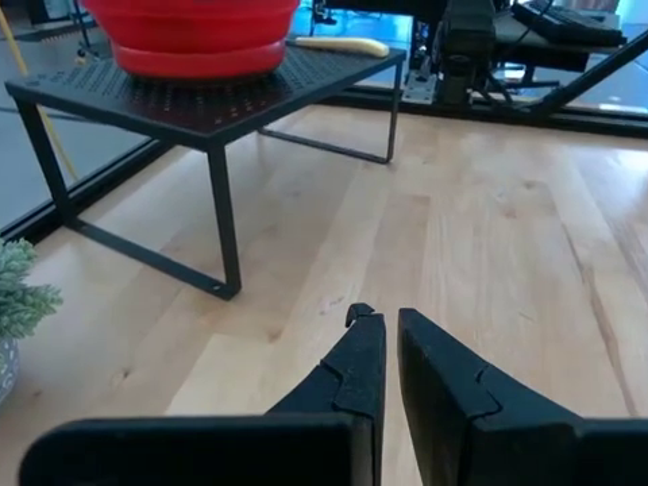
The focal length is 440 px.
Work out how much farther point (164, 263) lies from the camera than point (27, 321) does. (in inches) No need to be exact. 6
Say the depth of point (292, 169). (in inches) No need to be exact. 22
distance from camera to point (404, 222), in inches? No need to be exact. 18
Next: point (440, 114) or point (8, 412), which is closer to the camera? point (8, 412)
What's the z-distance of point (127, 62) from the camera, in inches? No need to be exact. 14
